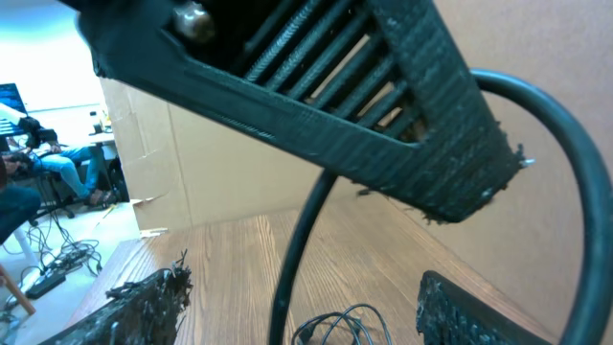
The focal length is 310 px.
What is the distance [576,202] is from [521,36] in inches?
10.10

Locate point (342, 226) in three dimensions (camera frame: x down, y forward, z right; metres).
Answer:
(0.152, 0.854, 0.105)

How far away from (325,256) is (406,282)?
0.630 feet

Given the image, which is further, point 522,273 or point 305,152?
point 522,273

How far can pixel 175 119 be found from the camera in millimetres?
839

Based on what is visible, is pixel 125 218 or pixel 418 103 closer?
pixel 418 103

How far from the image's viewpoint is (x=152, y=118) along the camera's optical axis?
2.700 ft

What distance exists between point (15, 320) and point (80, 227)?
127.6cm

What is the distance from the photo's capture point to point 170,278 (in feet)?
0.277

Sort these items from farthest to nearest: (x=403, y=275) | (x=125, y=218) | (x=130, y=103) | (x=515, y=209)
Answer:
(x=125, y=218), (x=130, y=103), (x=403, y=275), (x=515, y=209)

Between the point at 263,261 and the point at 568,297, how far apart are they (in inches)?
22.02

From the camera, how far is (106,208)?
3.463 m

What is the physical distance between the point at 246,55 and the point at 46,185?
4.248m

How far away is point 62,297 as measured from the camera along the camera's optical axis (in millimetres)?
2035

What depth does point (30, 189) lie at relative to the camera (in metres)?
1.823

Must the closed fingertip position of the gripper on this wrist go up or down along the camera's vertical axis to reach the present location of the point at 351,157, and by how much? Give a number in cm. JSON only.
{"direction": "up", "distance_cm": 3.7}

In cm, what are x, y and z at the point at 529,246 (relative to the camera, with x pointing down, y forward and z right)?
(12.2, 49.9, 36.5)

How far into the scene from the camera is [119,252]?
32.91 inches

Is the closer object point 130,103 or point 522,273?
point 522,273

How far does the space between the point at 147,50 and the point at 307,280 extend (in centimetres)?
64.2

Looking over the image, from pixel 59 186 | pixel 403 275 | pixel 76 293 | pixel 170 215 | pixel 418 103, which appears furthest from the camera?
pixel 59 186

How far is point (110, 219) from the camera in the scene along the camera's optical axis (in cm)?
313.5

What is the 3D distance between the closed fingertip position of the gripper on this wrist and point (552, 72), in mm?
514

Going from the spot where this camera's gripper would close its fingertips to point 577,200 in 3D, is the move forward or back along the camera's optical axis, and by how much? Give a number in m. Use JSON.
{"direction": "forward", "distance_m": 0.322}

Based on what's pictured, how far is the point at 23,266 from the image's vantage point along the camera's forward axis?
2409 millimetres

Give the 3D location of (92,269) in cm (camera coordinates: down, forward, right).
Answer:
(73.8, 230.9, -158.8)

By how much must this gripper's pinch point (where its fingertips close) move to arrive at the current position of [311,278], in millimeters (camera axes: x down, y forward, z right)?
(192, 562, 17)
